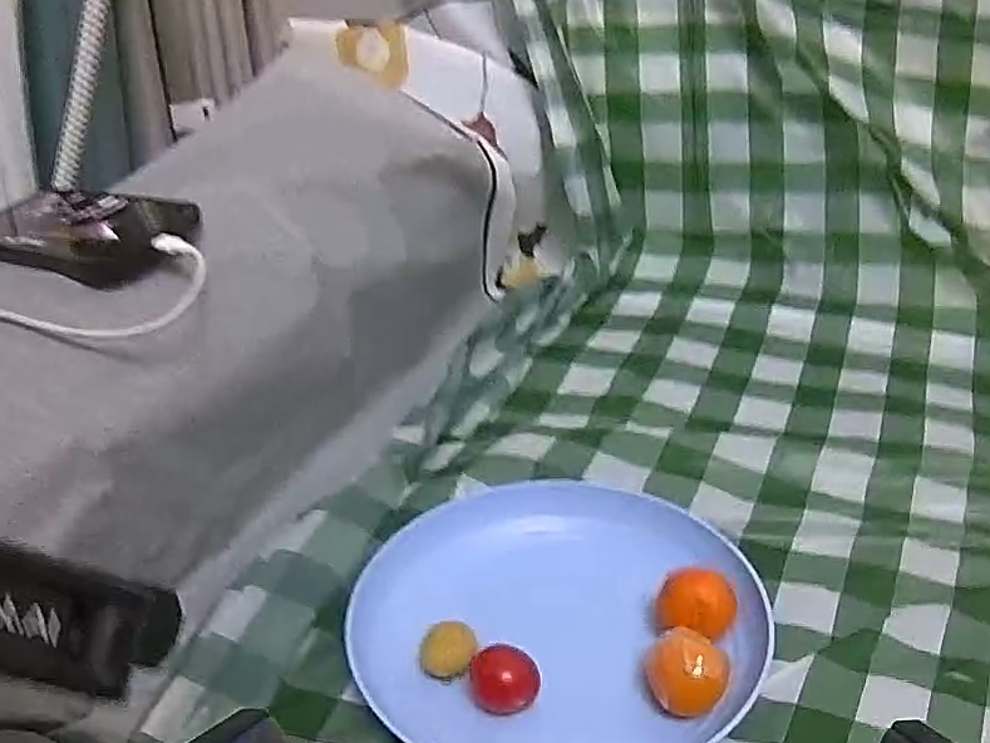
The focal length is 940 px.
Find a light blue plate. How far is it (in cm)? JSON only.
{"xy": [551, 565], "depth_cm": 48.4}
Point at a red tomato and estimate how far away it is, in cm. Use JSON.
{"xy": [502, 673], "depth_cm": 40.1}
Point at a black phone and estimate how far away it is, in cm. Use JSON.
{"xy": [90, 237], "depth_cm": 43.3}
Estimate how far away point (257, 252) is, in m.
0.49
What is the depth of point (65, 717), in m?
0.36
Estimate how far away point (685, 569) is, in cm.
44.4
